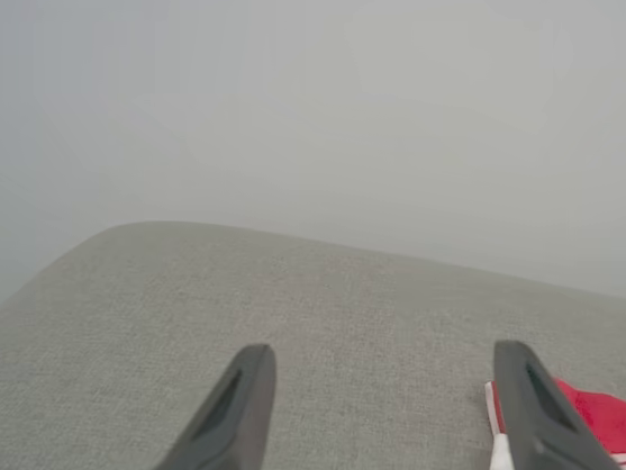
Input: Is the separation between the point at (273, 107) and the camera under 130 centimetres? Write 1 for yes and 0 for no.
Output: 1
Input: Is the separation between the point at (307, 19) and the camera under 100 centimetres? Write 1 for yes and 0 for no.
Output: 1
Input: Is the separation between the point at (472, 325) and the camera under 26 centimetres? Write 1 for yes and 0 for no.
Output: 0
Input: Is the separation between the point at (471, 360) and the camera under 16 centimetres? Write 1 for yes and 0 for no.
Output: 0
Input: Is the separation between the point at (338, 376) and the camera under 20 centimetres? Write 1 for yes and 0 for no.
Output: 0
